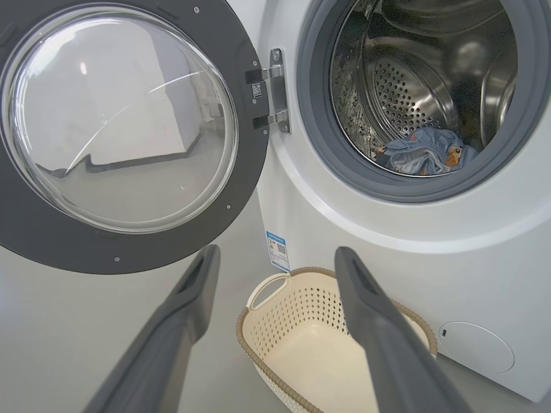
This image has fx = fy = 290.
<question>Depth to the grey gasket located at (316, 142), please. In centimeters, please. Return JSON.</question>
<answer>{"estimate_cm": 50.3}</answer>
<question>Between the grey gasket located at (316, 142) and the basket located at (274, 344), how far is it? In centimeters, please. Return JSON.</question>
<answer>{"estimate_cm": 38.9}</answer>
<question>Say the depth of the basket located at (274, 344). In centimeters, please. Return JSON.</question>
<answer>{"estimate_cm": 56.3}</answer>
